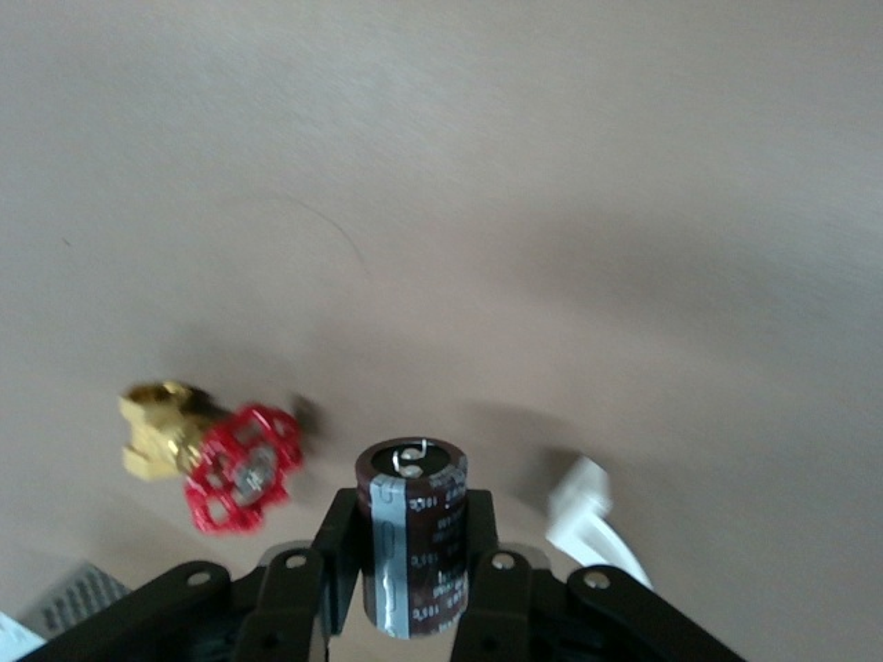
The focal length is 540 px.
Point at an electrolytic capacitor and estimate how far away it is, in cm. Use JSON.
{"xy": [410, 531], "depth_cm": 13.1}
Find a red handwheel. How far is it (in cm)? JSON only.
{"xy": [214, 450], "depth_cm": 18.4}
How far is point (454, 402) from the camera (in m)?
0.207
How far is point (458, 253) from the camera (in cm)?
19.0
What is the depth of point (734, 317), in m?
0.178
